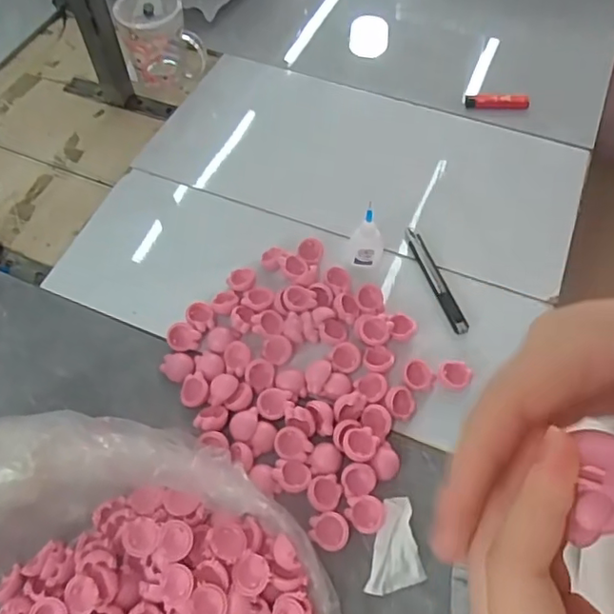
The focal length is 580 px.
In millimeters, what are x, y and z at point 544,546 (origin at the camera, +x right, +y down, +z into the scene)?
(65, 65, 168)

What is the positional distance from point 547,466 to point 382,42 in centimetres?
189.6

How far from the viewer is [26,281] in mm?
636

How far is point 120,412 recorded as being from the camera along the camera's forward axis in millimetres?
566

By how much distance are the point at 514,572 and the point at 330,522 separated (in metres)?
0.349

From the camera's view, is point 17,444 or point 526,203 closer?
point 17,444

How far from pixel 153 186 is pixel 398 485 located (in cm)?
43.4

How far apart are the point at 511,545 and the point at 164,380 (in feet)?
1.463

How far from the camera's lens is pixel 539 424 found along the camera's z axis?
190 millimetres

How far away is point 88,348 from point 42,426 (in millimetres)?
130

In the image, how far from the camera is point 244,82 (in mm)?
793

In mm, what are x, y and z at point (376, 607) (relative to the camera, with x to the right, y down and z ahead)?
(55, 242, 490)

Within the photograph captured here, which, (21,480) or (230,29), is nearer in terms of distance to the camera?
(21,480)

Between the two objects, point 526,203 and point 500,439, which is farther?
point 526,203

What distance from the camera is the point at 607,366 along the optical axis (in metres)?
0.189

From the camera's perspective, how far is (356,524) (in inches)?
19.77

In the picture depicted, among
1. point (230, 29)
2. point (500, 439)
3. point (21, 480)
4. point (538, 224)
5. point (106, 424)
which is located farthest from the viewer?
point (230, 29)

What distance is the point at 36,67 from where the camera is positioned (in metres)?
0.809

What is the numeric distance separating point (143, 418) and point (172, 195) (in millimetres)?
271

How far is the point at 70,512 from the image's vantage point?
511mm

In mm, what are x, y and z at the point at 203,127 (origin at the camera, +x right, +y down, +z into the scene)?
(-147, -255, 803)

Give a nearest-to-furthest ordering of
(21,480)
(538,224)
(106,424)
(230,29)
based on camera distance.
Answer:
(21,480)
(106,424)
(538,224)
(230,29)

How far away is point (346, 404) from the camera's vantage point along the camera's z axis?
1.789 ft
